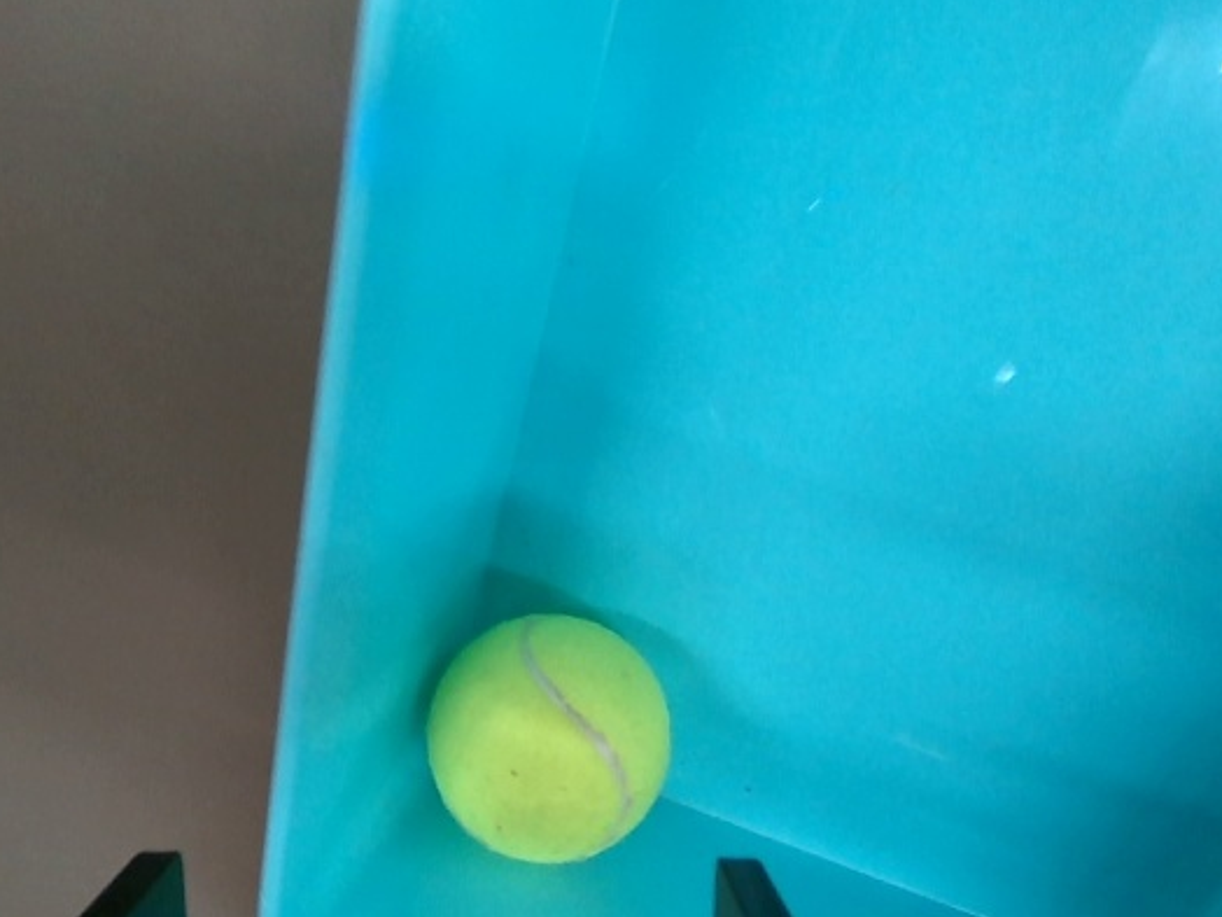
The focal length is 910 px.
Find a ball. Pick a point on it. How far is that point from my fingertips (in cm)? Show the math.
Where the fingertips would meet: pixel (457, 878), depth ≈ 16.4 cm
Ball: pixel (549, 738), depth ≈ 22.4 cm
Forward = object depth - fingertip depth = 22.4 - 16.4 = 6.0 cm
Right of the fingertips ≈ 1.9 cm
Down from the fingertips ≈ -1.3 cm
Total distance = sqrt(forward^2 + right^2 + down^2) = sqrt(6.0^2 + 1.9^2 + (-1.3)^2) = 6.4 cm
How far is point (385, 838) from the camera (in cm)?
24.7
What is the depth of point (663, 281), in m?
0.22
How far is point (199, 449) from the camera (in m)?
0.27
